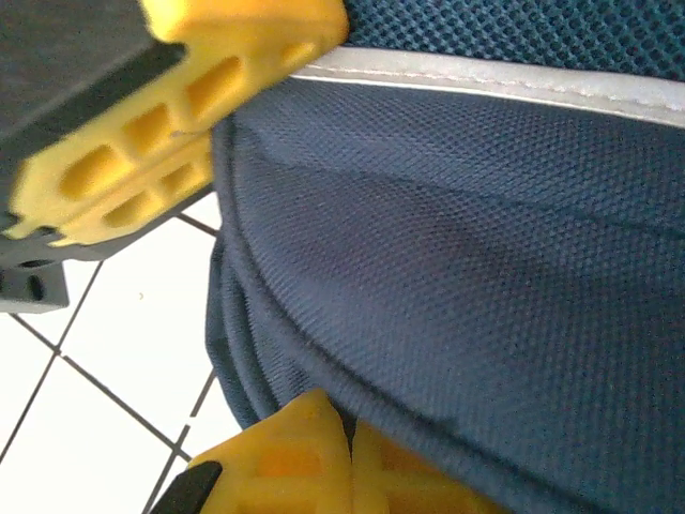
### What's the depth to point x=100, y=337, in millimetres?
230 mm

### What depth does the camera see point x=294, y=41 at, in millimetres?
68 mm

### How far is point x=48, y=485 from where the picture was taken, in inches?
8.7 in

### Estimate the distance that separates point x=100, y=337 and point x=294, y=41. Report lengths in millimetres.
220 mm

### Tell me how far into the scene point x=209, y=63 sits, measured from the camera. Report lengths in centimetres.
5.9 cm

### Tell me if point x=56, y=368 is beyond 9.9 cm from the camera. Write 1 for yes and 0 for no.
1

